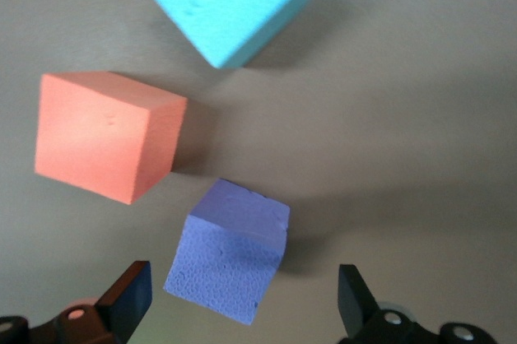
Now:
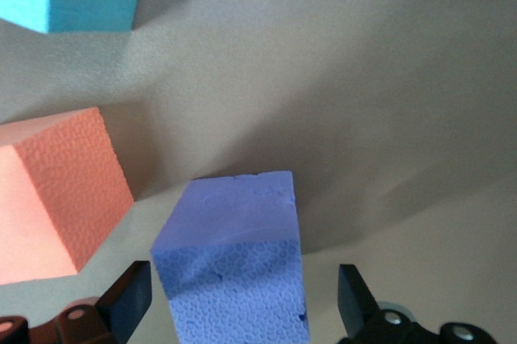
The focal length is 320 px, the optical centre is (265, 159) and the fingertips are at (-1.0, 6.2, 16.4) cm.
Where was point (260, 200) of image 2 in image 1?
[265, 216]
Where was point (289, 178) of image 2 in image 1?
[287, 211]
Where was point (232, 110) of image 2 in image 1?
[272, 148]
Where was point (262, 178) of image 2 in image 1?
[269, 202]
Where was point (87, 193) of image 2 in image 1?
[157, 154]
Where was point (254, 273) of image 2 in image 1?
[244, 261]
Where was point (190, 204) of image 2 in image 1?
[217, 195]
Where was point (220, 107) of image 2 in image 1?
[266, 142]
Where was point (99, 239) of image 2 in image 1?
[146, 188]
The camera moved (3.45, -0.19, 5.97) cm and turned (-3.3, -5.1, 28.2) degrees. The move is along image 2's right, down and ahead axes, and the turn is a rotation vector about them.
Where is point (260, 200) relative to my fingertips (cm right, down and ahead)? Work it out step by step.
In image 1: (265, 216)
Lens distortion: small
Corrected for the turn = (265, 216) rotated by (3.3, 5.1, -28.2) degrees = (315, 185)
Disparity in x = 315 - 260 = 55 px
Pixels from centre = 315 - 265 = 50 px
Depth = (focal length · move right - pixels from centre · move ahead) / disparity = (320 · 3.45 - 50 · 5.97) / 55 = (1104 - 298.5) / 55 = 805.5 / 55 = 14.6 cm
Right of the camera = (x - centre x) · depth / focal length = (260 - 265) · 14.6 / 320 = -0.2 cm
Down from the camera = (y - centre y) · depth / focal length = (200 - 159) · 14.6 / 320 = 1.9 cm
From the fingertips = (right, down, depth) - fingertips = (-0.2, 1.9, 14.6) - (-1.0, 6.2, 16.4) = (0.8, -4.3, -1.8) cm
Would closing now pinch that exact spot? no
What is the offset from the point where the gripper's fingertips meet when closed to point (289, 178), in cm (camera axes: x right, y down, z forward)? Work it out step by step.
In image 1: (287, 211)
Lens distortion: small
Corrected for the turn = (287, 211) rotated by (3.3, 5.1, -28.2) degrees = (332, 170)
Disparity in x = 332 - 289 = 43 px
Pixels from centre = 332 - 265 = 67 px
Depth = (focal length · move right - pixels from centre · move ahead) / disparity = (320 · 3.45 - 67 · 5.97) / 43 = (1104 - 399.99) / 43 = 704.01 / 43 = 16.4 cm
Right of the camera = (x - centre x) · depth / focal length = (289 - 265) · 16.4 / 320 = 1.2 cm
Down from the camera = (y - centre y) · depth / focal length = (178 - 159) · 16.4 / 320 = 1.0 cm
From the fingertips = (right, down, depth) - fingertips = (1.2, 1.0, 16.4) - (-1.0, 6.2, 16.4) = (2.2, -5.2, 0.0) cm
Would closing now pinch that exact spot? no
